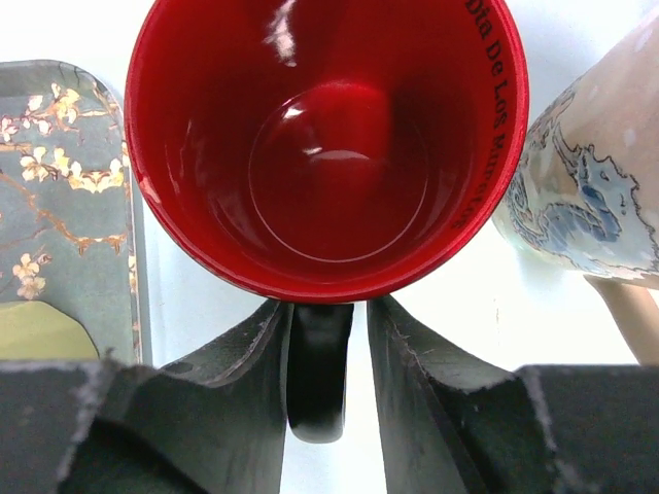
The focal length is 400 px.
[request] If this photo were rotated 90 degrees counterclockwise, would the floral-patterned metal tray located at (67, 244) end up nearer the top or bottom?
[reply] Bottom
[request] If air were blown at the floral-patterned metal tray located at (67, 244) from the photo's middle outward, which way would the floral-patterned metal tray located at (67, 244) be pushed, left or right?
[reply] Left
